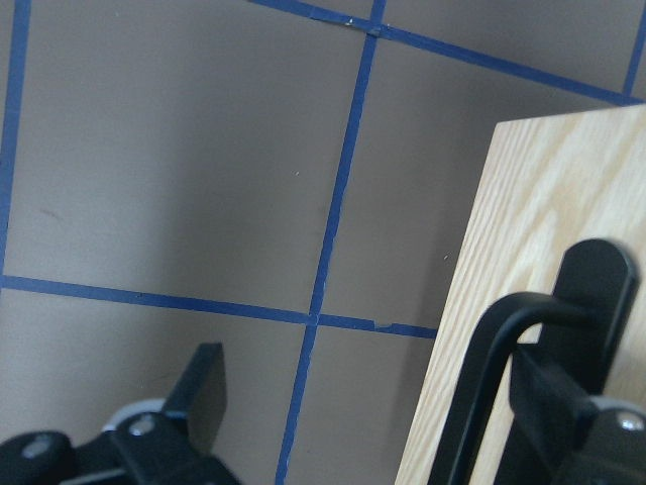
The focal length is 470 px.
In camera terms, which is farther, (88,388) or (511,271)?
(88,388)

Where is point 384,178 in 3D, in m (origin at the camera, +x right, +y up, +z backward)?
(0.043, 0.051, -0.387)

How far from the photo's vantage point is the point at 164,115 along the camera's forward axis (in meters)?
0.34

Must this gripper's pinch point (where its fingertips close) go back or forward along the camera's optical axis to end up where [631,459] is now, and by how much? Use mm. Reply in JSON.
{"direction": "back", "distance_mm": 72}

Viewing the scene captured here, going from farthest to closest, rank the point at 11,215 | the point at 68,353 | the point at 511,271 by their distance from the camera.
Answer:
the point at 68,353, the point at 11,215, the point at 511,271

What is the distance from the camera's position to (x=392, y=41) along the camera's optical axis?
0.37m

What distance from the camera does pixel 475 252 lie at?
0.26 m

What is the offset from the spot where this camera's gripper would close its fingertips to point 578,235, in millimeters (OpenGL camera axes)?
(82, 41, -20)

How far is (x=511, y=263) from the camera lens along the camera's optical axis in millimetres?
223

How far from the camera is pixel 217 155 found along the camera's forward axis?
358 millimetres

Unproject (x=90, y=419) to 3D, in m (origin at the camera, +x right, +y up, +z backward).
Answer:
(-0.192, -0.142, -0.375)

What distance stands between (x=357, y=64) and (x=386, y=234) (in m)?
0.14

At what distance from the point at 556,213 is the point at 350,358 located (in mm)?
252

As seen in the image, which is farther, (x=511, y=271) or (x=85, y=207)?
(x=85, y=207)

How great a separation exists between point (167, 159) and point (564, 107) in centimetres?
33.3

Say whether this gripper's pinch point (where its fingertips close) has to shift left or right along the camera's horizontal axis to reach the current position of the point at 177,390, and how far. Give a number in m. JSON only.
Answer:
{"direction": "left", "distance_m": 0.049}

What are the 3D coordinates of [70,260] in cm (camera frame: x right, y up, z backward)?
(-19.4, -1.4, -35.0)

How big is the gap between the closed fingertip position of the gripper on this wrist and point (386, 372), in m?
0.27

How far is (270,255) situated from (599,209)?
0.26 meters

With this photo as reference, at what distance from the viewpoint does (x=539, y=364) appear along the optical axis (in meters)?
0.13

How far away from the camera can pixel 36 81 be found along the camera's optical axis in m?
0.33

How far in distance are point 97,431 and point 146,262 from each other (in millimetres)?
146

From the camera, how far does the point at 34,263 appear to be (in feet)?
1.13

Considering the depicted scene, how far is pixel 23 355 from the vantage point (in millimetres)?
356

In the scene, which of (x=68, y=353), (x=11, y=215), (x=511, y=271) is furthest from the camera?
(x=68, y=353)

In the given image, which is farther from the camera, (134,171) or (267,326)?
(267,326)

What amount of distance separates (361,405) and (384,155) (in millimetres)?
220
